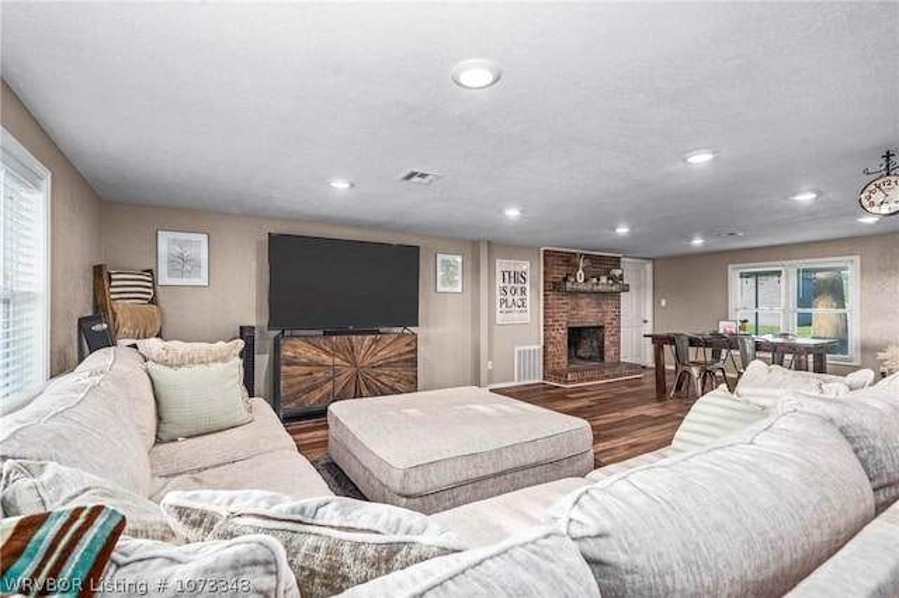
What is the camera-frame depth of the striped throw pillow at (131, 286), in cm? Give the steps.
Opposite edges: (109, 286), (154, 286)
Actual span across the view ≈ 40.0 cm
Span in pixels = 154 − 109 = 45 px
Focal length ≈ 410 px
Depth = focal length × actual span ÷ span in pixels = 410 × 40.0 ÷ 45 = 364.4 cm
